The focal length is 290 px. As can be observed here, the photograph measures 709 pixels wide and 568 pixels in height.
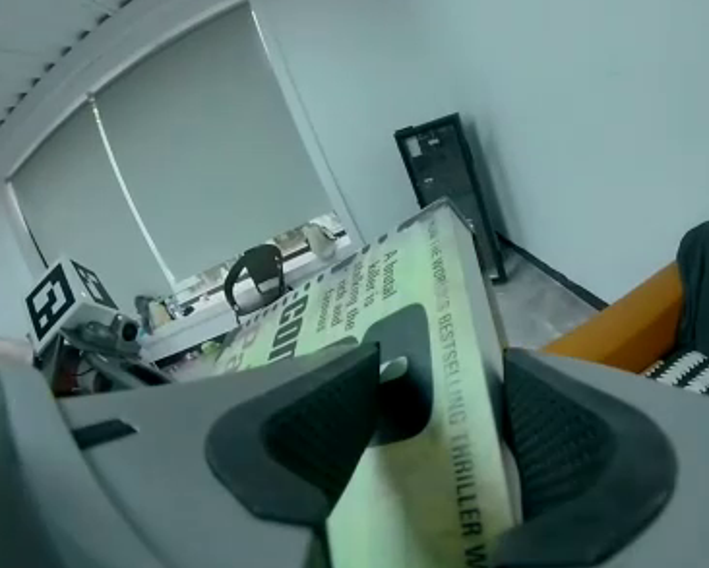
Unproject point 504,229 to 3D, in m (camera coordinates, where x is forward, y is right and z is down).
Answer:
(1.805, 1.017, -0.347)

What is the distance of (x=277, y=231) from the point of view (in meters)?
2.57

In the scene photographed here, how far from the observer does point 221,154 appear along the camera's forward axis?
232.5 cm

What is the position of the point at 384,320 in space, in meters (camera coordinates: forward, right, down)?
(0.125, 0.012, 0.015)

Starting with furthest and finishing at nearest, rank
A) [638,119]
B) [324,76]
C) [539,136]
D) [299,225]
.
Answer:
[299,225], [324,76], [539,136], [638,119]

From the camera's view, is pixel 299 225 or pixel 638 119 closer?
pixel 638 119

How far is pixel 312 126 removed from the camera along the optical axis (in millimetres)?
2090

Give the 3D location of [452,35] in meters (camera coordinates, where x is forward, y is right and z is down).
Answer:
(1.173, 0.458, -1.345)

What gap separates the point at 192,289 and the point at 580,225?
10.486 feet

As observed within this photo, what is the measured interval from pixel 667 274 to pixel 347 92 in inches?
87.98

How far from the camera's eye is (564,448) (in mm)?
57

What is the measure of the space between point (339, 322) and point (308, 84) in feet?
7.80

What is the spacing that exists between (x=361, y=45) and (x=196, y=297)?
269.7cm

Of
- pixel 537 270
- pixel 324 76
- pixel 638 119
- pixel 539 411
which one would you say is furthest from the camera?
pixel 324 76

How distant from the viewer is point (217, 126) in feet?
7.33

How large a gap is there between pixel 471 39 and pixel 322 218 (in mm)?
1758

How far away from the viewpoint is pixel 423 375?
0.10 m

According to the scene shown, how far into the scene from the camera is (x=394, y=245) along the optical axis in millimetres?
140

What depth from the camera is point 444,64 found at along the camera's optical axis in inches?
57.48

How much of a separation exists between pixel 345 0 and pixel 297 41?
1.617 ft

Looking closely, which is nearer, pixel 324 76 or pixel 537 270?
pixel 537 270

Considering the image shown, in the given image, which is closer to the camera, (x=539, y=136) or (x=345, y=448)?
(x=345, y=448)

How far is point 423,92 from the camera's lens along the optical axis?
6.086 ft
